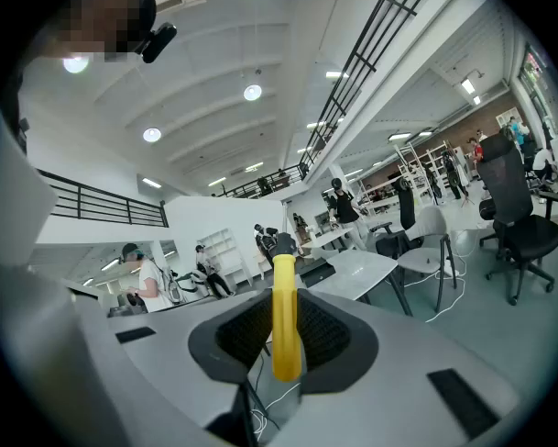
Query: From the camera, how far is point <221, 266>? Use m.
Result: 4.36
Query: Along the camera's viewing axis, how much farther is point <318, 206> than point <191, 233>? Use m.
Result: 3.14
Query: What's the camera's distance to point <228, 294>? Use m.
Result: 3.84
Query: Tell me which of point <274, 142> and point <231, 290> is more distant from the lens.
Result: point <274, 142>
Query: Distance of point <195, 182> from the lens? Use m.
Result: 8.19
